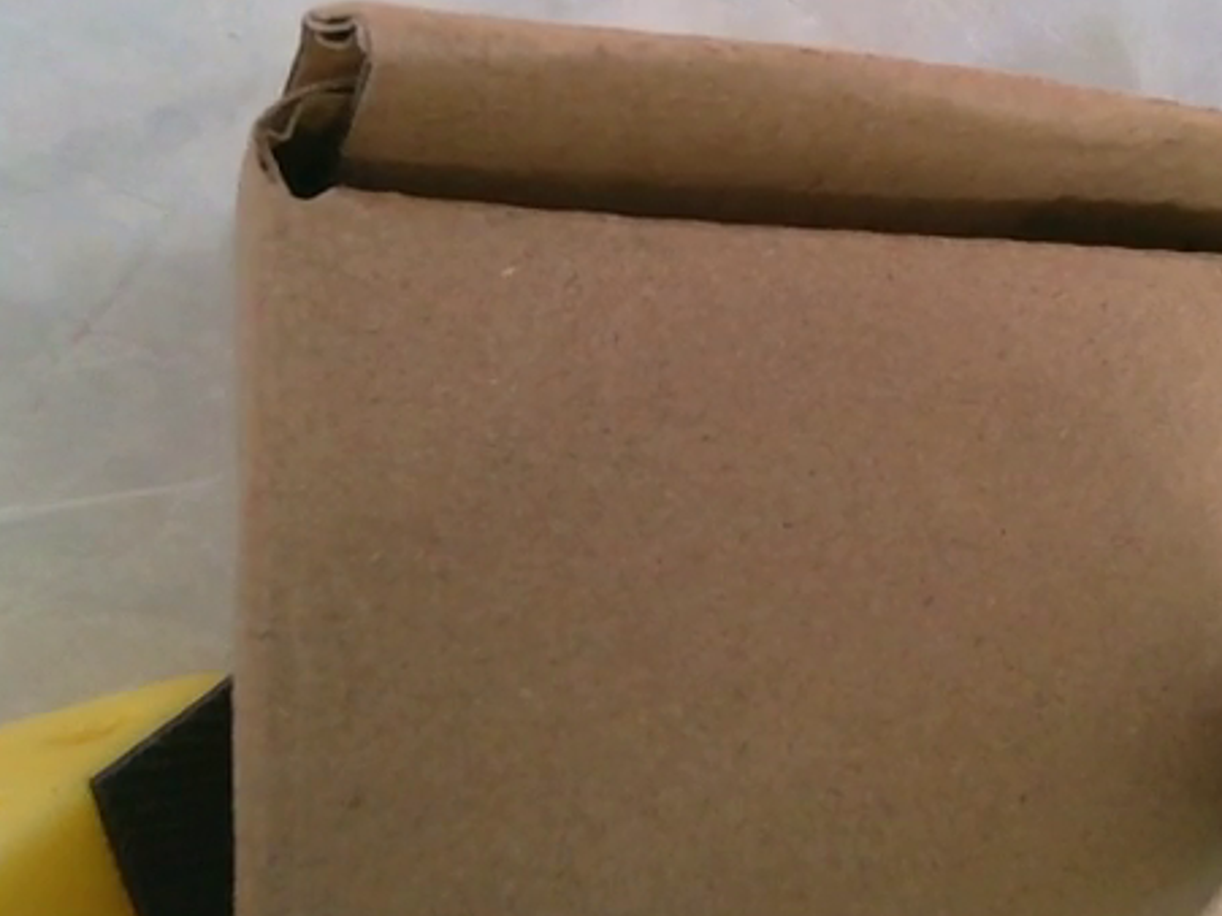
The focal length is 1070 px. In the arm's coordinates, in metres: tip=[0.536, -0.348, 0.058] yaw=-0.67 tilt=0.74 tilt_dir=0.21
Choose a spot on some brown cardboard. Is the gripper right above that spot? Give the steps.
Brown cardboard: at (778, 565)
Going straight down, the gripper lands at: (782, 728)
Offset right in the picture ≈ -0.012 m
Offset up in the picture ≈ 0.017 m
Picture right, in the arm's axes = (cos(yaw), sin(yaw)) = (cos(-0.67), sin(-0.67)) = (0.784, -0.621)
Picture up, in the arm's axes = (-sin(yaw), cos(yaw)) = (0.621, 0.784)
Move = offset right · picture right + offset up · picture up = -0.012 · (0.784, -0.621) + 0.017 · (0.621, 0.784) = (0.001, 0.021) m
Target = tip + move = (0.536, -0.348) + (0.001, 0.021) = (0.537, -0.327) m
Length of the move = √(0.001² + 0.021²) = 0.021 m
Lined up (within 0.02 m)? 0.021 ≥ 0.02, so no
